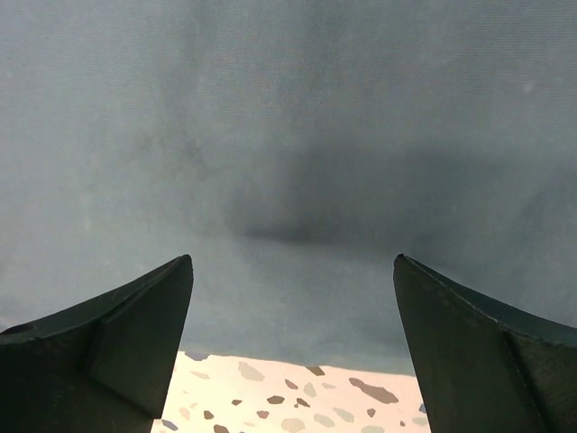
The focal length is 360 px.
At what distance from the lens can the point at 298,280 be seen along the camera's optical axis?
181 mm

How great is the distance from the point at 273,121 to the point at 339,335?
0.118 m

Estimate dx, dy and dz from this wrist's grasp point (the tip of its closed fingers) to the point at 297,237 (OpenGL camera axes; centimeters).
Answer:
(0.2, 1.1, -1.9)

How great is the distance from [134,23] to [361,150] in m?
0.102

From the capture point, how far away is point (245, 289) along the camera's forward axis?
0.193 m

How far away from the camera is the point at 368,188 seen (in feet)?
0.484

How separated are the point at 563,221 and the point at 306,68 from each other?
11.4 cm

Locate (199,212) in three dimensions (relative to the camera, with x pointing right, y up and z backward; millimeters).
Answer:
(-47, 5, -175)

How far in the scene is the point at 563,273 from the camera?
0.474 feet

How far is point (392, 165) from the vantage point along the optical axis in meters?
0.140

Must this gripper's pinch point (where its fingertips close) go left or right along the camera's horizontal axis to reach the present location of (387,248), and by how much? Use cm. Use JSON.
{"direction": "right", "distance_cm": 4.2}

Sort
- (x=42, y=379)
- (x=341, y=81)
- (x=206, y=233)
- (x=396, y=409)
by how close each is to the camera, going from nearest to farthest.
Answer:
(x=42, y=379)
(x=341, y=81)
(x=206, y=233)
(x=396, y=409)

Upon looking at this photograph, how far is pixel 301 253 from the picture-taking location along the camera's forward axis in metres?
0.172

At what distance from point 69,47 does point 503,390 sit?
19.2cm

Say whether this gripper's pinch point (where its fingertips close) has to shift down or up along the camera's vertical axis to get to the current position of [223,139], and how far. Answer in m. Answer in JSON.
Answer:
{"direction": "up", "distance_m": 0.053}

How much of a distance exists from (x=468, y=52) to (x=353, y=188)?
62mm

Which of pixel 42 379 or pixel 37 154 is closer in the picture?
pixel 42 379

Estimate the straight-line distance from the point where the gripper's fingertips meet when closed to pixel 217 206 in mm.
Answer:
49

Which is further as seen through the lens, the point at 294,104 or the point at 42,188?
the point at 42,188

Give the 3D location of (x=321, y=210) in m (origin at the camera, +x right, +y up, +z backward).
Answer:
(0.011, 0.005, -0.158)

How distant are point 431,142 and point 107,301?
0.119 m

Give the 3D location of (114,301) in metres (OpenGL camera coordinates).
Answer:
(-0.048, -0.021, -0.093)

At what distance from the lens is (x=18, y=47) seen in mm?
154

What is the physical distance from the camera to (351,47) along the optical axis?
123 mm

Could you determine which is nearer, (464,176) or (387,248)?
(464,176)

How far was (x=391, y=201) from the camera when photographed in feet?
0.484

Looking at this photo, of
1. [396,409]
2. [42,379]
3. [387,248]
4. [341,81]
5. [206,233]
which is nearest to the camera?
[42,379]
